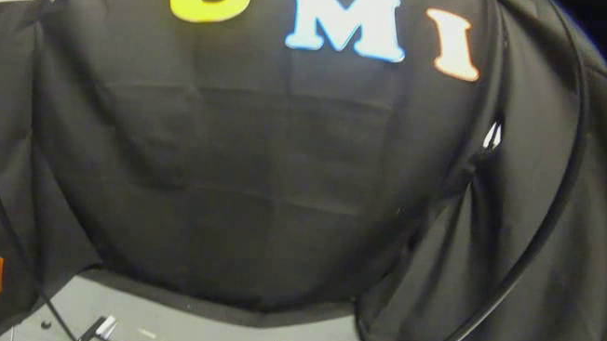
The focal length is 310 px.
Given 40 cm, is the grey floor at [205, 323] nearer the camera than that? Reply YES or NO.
NO.
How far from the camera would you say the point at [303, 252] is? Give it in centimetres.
98.7 cm.
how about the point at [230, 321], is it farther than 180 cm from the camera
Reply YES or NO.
NO.
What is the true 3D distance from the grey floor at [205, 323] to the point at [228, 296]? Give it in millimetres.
156 mm.
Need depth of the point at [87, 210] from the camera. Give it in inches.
31.9 in.
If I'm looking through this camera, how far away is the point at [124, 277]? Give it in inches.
38.9 in.
